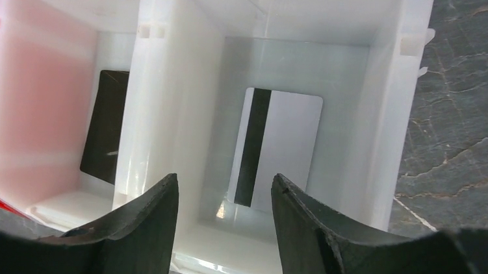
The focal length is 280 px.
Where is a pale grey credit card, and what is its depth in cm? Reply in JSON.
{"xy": [281, 114], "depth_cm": 19.8}
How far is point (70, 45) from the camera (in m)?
0.221
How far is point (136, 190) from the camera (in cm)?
14.6
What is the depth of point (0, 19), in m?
0.177
